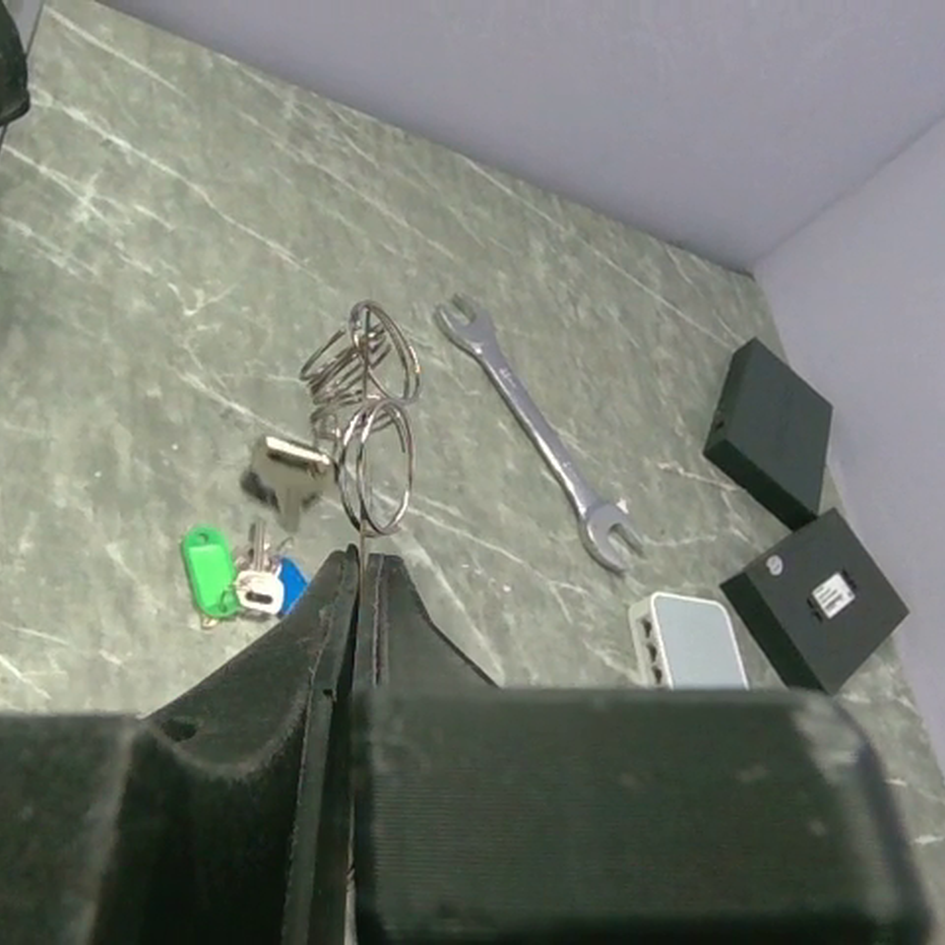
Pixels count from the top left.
depth reading for the key near (290, 471) = 46 centimeters
the key near (290, 471) width estimate = 4 centimeters
depth of the green tag = 42 centimeters
